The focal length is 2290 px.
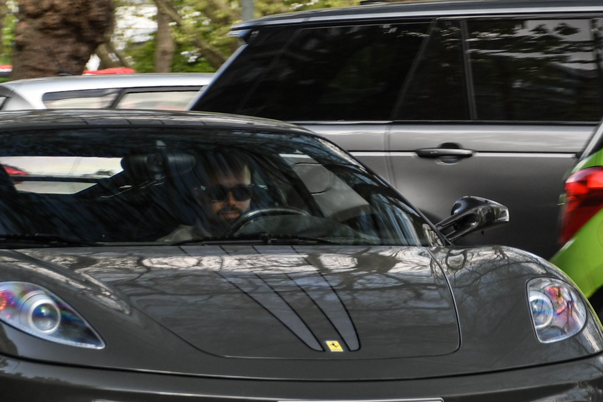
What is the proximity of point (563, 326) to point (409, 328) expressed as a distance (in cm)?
53

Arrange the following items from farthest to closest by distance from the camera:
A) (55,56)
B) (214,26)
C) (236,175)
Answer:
(214,26) > (55,56) > (236,175)

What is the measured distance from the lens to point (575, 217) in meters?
10.2

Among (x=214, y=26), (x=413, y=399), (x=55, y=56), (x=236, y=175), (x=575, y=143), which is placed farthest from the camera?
(x=214, y=26)

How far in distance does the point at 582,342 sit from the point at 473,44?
17.9 feet

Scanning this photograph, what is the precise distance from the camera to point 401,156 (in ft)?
39.0

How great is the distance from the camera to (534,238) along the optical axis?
38.5ft

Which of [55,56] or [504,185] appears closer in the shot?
[504,185]

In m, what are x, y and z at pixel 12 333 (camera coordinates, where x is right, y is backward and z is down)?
(-0.77, -6.09, 0.35)

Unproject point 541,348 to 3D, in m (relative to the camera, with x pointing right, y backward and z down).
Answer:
(0.67, -6.43, 0.41)

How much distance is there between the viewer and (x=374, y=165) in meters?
11.9

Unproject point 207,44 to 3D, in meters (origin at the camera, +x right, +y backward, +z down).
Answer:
(-2.23, -54.66, -3.72)

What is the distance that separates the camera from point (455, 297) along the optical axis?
257 inches

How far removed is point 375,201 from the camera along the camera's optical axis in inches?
291

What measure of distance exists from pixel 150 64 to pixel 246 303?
58576mm

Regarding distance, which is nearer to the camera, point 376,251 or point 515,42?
point 376,251

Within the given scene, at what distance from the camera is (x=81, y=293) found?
20.5ft

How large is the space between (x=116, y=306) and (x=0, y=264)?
0.41 meters

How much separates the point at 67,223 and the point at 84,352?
91cm

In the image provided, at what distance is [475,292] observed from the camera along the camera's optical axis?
21.6ft

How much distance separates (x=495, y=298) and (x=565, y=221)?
12.4ft

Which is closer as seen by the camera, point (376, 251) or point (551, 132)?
point (376, 251)

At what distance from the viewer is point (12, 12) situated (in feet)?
204
